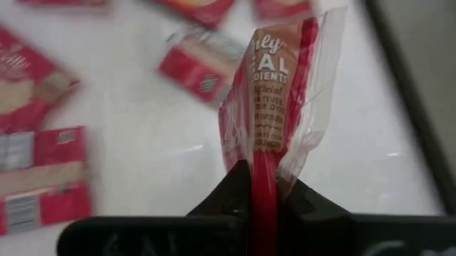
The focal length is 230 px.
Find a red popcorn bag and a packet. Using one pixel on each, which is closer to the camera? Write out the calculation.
Red popcorn bag: at (35, 82), depth ≈ 25.8 cm
Packet: at (45, 190), depth ≈ 23.3 cm
Depths: 23.3 < 25.8
Closer: packet
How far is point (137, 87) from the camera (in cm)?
29.3
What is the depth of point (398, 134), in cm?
35.1
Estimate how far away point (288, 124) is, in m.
0.08
